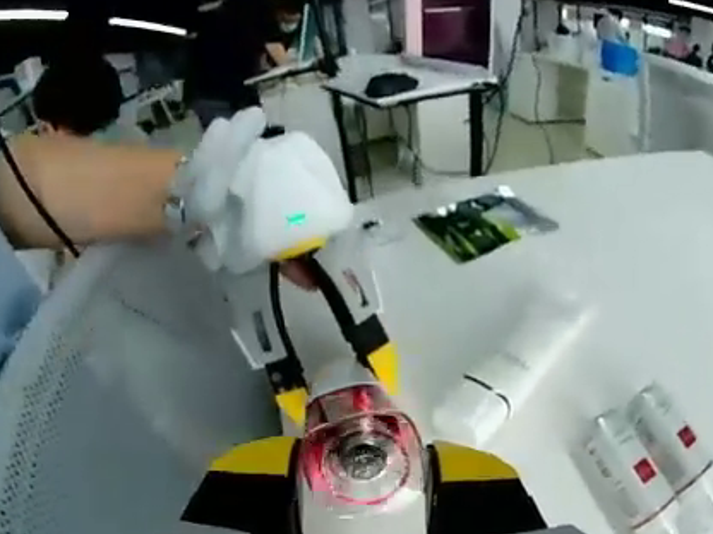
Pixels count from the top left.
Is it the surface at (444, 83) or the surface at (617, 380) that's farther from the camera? The surface at (444, 83) is the more distant one.
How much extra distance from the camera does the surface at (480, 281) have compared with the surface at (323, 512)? Approximately 15.6 cm.
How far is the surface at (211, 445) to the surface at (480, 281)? 28.4 cm or so.
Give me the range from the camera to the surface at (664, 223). Looks like 38.5 cm.
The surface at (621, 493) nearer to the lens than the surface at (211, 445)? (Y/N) Y
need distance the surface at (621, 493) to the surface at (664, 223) 42.6 cm
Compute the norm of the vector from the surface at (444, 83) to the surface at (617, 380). About 56.6 cm, straight-line.
